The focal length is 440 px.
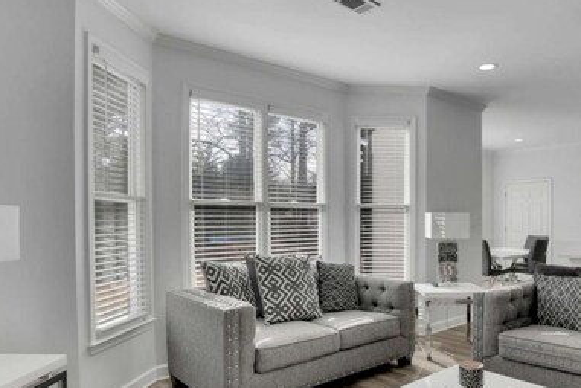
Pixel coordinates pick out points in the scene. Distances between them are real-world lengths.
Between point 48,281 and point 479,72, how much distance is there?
3826 millimetres

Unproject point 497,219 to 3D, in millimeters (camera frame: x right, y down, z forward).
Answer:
(4337, 517, 8656)

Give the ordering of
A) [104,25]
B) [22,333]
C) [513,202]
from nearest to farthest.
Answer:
[22,333], [104,25], [513,202]

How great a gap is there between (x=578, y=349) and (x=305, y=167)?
287 cm

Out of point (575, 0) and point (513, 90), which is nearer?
point (575, 0)

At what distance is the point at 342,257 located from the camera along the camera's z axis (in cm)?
460

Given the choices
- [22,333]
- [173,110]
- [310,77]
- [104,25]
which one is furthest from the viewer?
[310,77]

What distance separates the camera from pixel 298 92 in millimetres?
4434

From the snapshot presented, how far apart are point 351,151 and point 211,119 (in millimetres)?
1502

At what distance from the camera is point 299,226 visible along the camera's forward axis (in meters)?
4.39

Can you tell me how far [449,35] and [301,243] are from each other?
2.29 metres

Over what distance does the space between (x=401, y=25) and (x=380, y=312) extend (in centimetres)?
222

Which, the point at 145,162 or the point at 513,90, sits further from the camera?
the point at 513,90

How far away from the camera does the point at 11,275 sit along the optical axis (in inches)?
103

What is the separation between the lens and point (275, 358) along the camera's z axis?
9.16ft

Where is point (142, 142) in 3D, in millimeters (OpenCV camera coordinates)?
(-1075, -366, 3584)

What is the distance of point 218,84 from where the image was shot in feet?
13.1

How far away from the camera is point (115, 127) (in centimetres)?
330

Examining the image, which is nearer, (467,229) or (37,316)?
(37,316)

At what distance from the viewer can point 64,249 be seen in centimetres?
276

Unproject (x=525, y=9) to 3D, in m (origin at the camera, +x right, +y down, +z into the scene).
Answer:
(1.57, -1.22, 2.85)

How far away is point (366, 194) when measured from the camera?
4.69 m

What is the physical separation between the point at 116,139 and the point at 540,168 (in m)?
7.47
